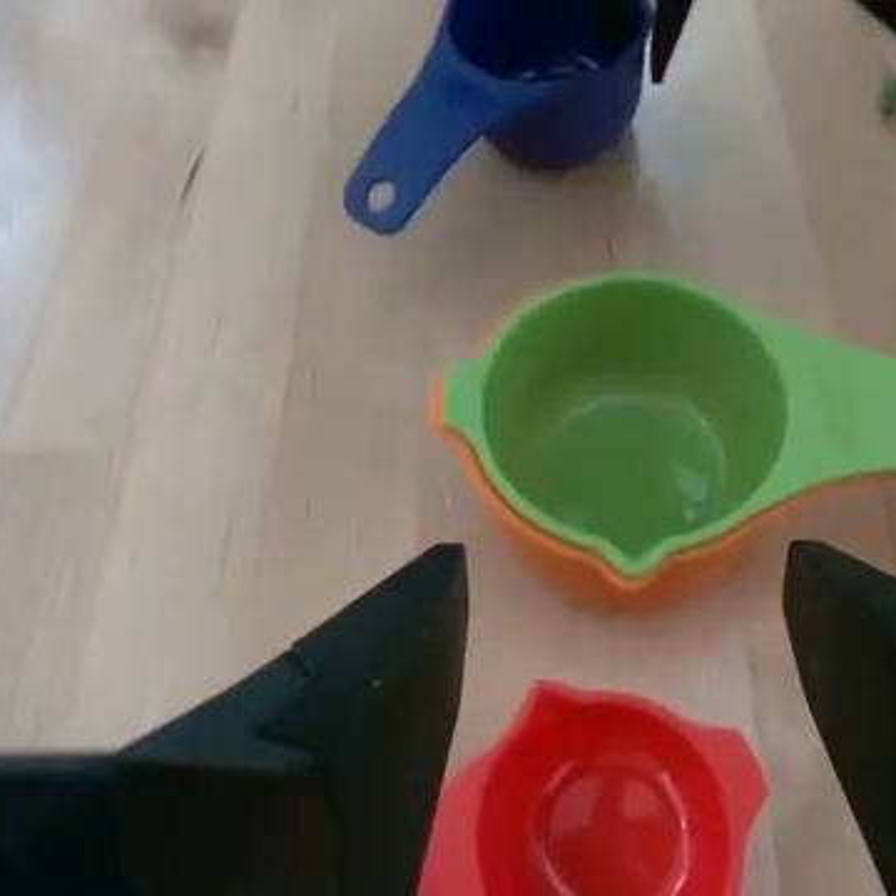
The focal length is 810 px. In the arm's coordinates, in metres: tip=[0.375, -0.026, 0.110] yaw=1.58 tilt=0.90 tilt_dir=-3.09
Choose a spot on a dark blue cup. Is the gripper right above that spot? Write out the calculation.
Dark blue cup: pixel (548, 100)
Spot straight below the gripper: (622, 731)
Error right in the picture ≈ -0.020 m
Error up in the picture ≈ 0.204 m
Picture right, in the arm's axes = (cos(yaw), sin(yaw)) = (cos(1.58), sin(1.58)) = (-0.009, 1.000)
Picture up, in the arm's axes = (-sin(yaw), cos(yaw)) = (-1.000, -0.009)
Move = error right * picture right + error up * picture up = -0.020 * (-0.009, 1.000) + 0.204 * (-1.000, -0.009) = (-0.204, -0.022) m
Target = tip + move = (0.375, -0.026) + (-0.204, -0.022) = (0.171, -0.048) m
Length of the move = sqrt((-0.204)^2 + (-0.022)^2) = 0.205 m
Lined up (within 0.02 m)? 0.205 >= 0.02, so no
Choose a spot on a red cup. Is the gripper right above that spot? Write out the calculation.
Red cup: pixel (603, 807)
Spot straight below the gripper: (622, 731)
Error right in the picture ≈ -0.005 m
Error up in the picture ≈ -0.014 m
Picture right, in the arm's axes = (cos(yaw), sin(yaw)) = (cos(1.58), sin(1.58)) = (-0.009, 1.000)
Picture up, in the arm's axes = (-sin(yaw), cos(yaw)) = (-1.000, -0.009)
Move = error right * picture right + error up * picture up = -0.005 * (-0.009, 1.000) + (-0.014) * (-1.000, -0.009) = (0.014, -0.005) m
Target = tip + move = (0.375, -0.026) + (0.014, -0.005) = (0.389, -0.031) m
Length of the move = sqrt(0.014^2 + (-0.005)^2) = 0.015 m
Lined up (within 0.02 m)? 0.015 < 0.02, so yes
